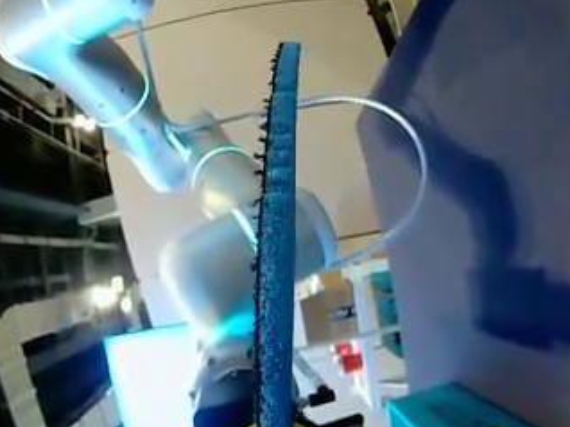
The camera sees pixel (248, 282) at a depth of 0.36m.
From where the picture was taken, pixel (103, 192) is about 6.49m away.
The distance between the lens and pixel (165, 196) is 2.14m.
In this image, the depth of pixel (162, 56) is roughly 2.16m.
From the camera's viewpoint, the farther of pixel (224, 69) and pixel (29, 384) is pixel (29, 384).
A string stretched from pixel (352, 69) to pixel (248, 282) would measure 2.19m.
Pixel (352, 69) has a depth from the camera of 2.26m.
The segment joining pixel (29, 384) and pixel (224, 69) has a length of 4.68m.
